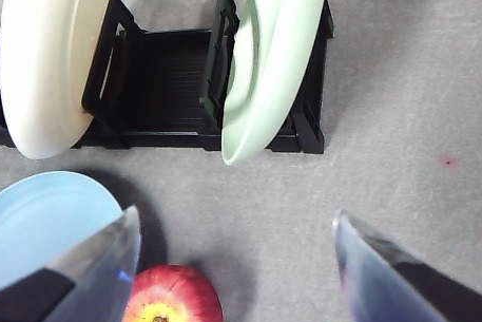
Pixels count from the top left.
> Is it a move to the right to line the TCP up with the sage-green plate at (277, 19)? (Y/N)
Y
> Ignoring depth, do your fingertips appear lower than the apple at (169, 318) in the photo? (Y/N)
N
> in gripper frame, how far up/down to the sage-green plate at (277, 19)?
up 1.6 in
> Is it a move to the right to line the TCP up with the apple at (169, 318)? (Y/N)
N
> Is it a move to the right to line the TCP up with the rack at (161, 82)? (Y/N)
N
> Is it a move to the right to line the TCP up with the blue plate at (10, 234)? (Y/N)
N
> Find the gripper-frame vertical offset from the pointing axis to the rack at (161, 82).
down 1.7 in
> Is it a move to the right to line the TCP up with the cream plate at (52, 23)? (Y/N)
N
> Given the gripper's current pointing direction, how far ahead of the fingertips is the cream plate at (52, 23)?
7.4 in
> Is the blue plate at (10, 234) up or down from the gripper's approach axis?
down
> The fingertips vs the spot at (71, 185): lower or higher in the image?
lower
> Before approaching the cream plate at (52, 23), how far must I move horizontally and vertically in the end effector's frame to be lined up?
left 4.4 in, then up 1.1 in
